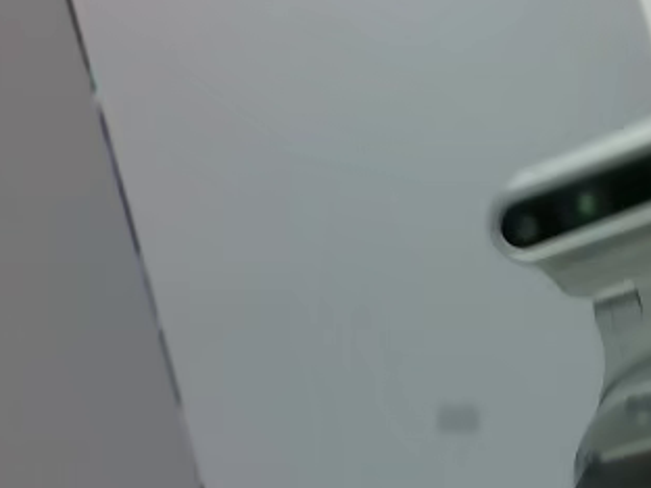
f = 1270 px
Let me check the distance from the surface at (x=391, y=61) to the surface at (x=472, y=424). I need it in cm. 27.1 cm
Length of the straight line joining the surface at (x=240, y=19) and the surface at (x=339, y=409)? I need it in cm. 30.5 cm
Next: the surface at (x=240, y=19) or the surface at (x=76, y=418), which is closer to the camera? The surface at (x=76, y=418)
